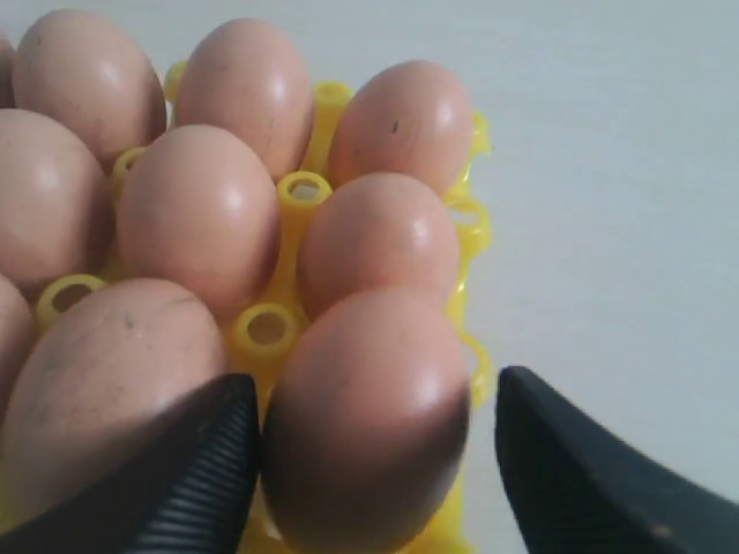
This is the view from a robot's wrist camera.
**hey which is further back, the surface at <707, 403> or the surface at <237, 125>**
the surface at <707, 403>

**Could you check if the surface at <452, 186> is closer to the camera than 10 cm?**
no

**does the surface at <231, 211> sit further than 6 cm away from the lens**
yes

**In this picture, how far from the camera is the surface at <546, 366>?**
about 19.3 cm

